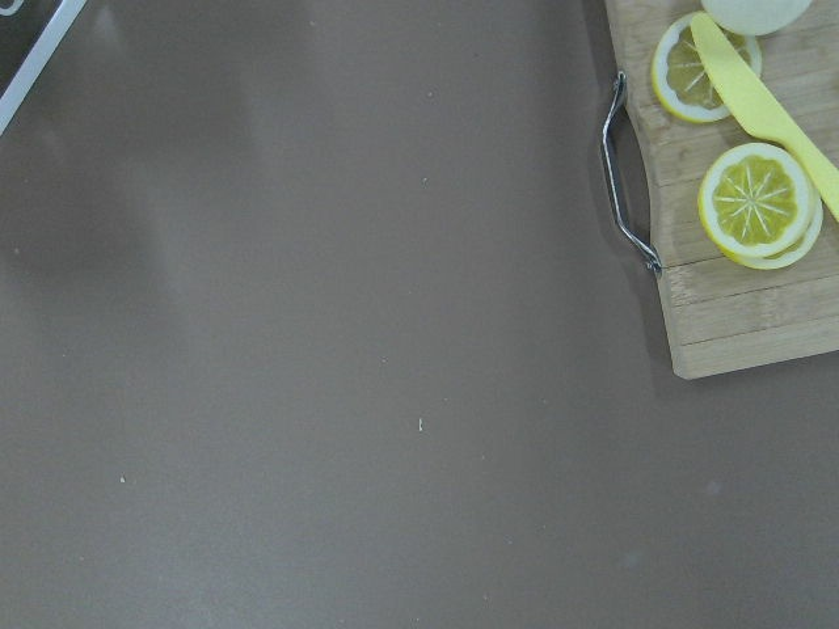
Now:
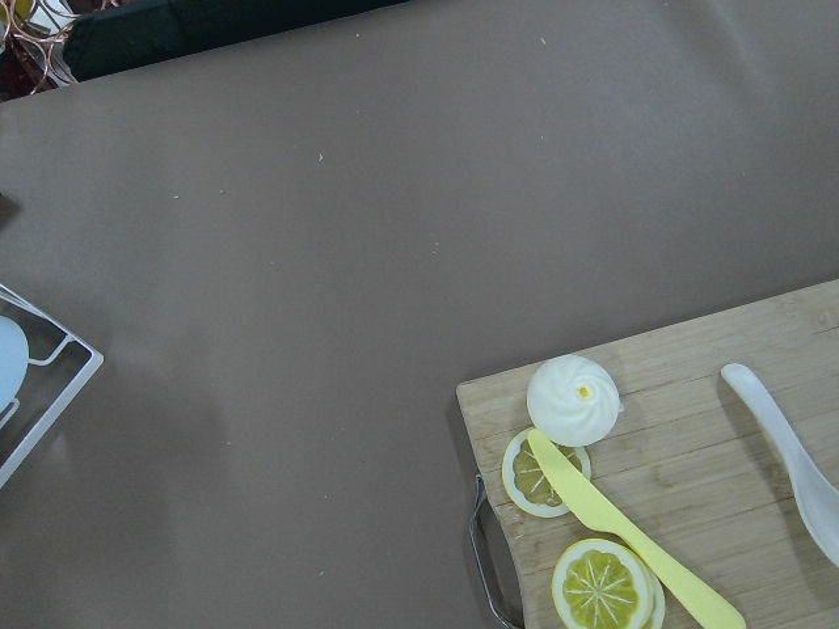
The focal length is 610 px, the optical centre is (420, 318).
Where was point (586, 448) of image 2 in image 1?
[759, 41]
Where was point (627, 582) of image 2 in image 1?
[787, 193]
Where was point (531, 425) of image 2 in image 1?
[698, 7]
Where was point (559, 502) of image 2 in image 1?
[717, 104]
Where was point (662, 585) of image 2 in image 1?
[823, 202]
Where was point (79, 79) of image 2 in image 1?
out of view
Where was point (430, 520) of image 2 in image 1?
[553, 128]
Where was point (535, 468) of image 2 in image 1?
[694, 62]
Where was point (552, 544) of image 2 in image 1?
[701, 153]
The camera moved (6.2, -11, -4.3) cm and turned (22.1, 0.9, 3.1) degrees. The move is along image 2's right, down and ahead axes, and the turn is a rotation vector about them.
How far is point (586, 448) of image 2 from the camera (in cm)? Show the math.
In image 1: (759, 41)
Lens distortion: small
Without the rotation = (759, 41) rotated by (-22.1, -0.9, -3.1) degrees = (708, 279)
Parallax in y = 279 − 448 = -169 px
Pixels from centre = 279 − 318 = -39 px
Depth = (focal length × move down − pixels from centre × move ahead) ÷ parallax = (610 × (-11) − (-39) × (-4.3)) ÷ (-169) = (-6710 − 167.7) ÷ (-169) = -6877.7 ÷ (-169) = 40.7 cm
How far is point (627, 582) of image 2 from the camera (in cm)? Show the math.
In image 1: (787, 193)
Lens distortion: small
Without the rotation = (787, 193) rotated by (-22.1, -0.9, -3.1) degrees = (770, 412)
Parallax in y = 412 − 582 = -170 px
Pixels from centre = 412 − 318 = 94 px
Depth = (focal length × move down − pixels from centre × move ahead) ÷ parallax = (610 × (-11) − 94 × (-4.3)) ÷ (-170) = (-6710 − (-404.2)) ÷ (-170) = -6305.8 ÷ (-170) = 37.1 cm
